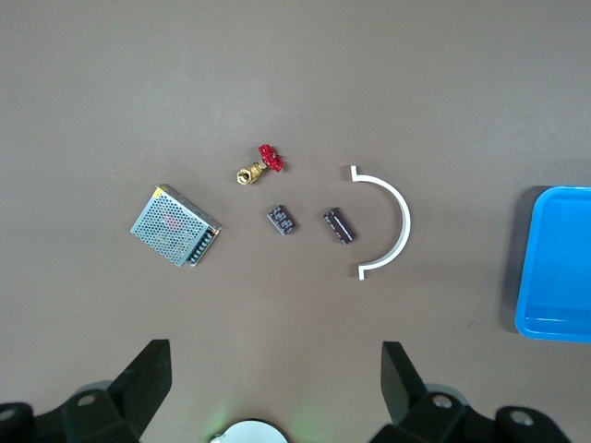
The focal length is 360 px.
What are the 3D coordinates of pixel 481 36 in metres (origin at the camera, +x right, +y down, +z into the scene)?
(0.286, -0.295, 0.553)

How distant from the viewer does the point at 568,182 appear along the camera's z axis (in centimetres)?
58.5

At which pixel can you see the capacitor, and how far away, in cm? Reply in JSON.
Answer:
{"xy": [339, 227], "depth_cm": 60.8}

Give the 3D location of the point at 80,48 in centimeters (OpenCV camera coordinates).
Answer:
(-37.4, -30.4, 60.9)

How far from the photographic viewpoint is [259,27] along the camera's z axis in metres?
0.578

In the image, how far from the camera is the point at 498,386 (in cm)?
66.9

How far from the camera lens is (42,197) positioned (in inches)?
26.39

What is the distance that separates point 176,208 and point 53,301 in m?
0.351

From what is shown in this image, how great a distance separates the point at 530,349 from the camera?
64.9 centimetres

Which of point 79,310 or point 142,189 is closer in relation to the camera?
point 142,189

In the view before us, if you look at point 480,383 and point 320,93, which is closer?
point 320,93

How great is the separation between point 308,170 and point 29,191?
53.0 cm

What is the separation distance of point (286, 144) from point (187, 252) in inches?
10.15

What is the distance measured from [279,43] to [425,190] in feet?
1.127

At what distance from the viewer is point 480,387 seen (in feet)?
2.206

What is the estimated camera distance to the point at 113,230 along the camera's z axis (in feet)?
2.203

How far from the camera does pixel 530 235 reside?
57.7 cm

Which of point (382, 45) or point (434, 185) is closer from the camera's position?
point (382, 45)
